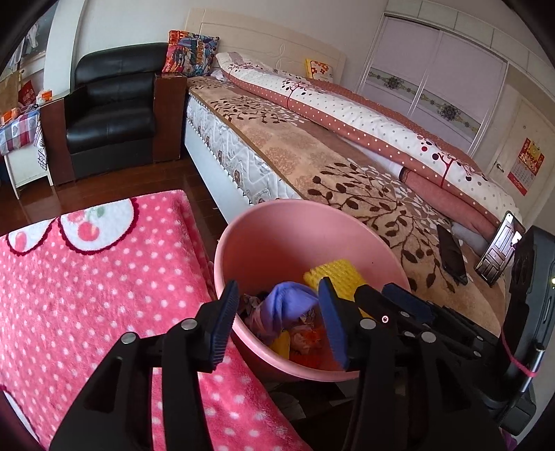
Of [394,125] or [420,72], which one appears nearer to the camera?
[394,125]

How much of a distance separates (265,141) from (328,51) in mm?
2126

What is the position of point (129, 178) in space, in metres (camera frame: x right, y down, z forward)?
(-0.854, -0.287, 0.979)

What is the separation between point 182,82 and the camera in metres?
0.867

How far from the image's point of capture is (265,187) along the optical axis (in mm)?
535

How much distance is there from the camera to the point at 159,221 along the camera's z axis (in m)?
0.224

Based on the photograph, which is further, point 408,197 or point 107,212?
point 408,197

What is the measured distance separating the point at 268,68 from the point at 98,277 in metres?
1.561

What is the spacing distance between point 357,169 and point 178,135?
3.548 feet

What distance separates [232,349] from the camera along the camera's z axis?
154 millimetres

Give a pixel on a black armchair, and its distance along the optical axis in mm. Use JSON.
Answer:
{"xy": [114, 113], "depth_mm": 796}

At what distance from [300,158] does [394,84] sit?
2625 mm

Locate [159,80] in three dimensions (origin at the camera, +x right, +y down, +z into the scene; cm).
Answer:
(-62.2, -77.2, 77.9)

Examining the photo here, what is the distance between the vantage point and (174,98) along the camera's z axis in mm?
907

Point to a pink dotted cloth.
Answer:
(86, 278)

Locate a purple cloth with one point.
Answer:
[287, 305]

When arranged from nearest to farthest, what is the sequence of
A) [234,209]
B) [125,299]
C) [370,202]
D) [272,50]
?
[125,299] → [370,202] → [234,209] → [272,50]

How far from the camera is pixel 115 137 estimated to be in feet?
2.704

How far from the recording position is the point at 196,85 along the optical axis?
0.965 metres

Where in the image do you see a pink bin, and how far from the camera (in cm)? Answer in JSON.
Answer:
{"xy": [295, 239], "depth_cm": 31.4}

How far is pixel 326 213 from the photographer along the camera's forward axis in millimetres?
292
